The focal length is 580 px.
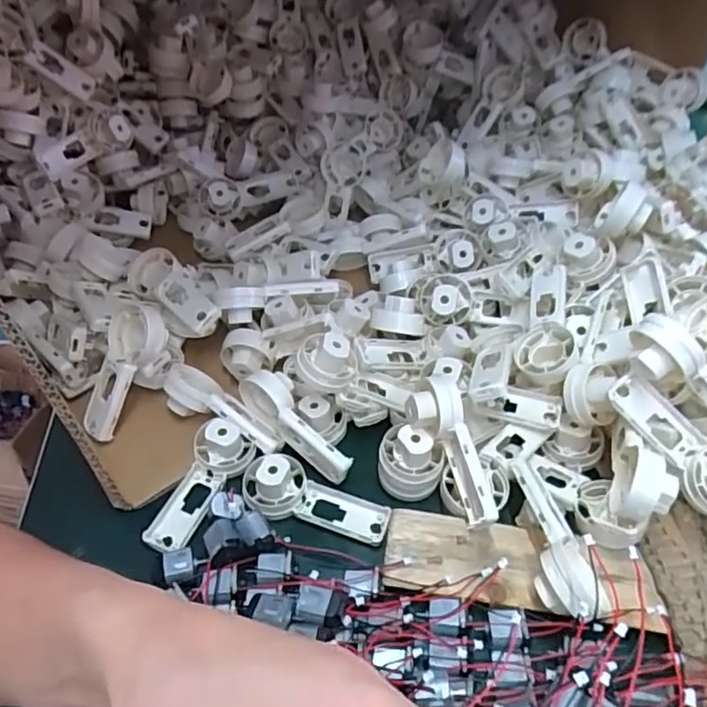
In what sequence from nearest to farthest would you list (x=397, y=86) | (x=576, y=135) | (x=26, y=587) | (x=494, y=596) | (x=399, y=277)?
(x=26, y=587) → (x=494, y=596) → (x=399, y=277) → (x=576, y=135) → (x=397, y=86)

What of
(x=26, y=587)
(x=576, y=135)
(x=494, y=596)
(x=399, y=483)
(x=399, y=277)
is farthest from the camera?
(x=576, y=135)

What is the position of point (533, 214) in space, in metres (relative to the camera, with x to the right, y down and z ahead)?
(0.152, -0.117, 0.492)

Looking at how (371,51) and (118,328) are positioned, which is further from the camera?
(371,51)

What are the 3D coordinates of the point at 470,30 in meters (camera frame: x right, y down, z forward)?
(0.125, -0.347, 0.624)

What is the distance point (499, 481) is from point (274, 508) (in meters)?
0.140

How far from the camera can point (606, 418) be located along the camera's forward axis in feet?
1.204

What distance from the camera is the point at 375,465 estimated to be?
0.377 metres

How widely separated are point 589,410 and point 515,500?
7.2 centimetres

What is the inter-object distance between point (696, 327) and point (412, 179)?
0.284 m

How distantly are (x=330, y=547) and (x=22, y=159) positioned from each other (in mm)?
441

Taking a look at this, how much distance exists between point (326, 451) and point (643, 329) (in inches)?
7.80

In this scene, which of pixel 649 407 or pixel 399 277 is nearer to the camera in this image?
pixel 649 407

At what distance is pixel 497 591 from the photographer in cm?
31.4

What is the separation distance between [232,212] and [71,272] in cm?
16.3

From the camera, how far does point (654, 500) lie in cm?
29.8

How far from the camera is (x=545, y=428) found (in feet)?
1.232

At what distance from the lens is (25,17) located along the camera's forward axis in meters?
0.488

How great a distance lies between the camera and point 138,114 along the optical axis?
1.821 feet

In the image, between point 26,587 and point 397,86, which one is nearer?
point 26,587

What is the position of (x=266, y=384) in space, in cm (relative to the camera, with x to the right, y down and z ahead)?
(-5.8, 2.0, 38.6)

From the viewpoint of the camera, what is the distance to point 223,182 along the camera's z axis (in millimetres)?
537

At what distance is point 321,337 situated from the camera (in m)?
0.387
